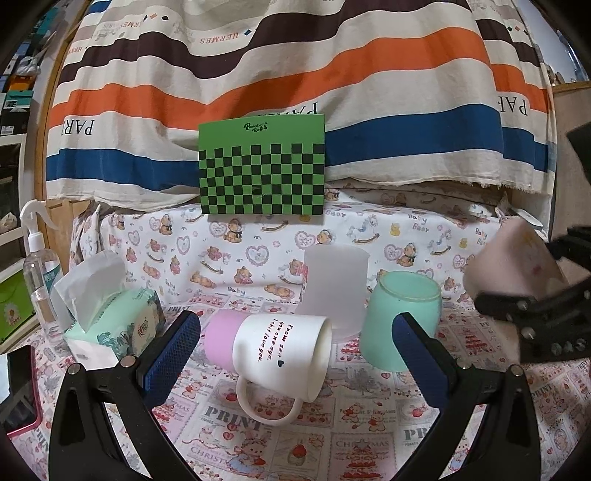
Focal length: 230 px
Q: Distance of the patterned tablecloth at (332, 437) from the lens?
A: Depth: 5.3 in.
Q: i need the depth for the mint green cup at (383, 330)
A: Maybe 8.1 in.
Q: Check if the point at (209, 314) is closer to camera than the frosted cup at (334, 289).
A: No
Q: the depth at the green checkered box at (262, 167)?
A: 10.9 in.
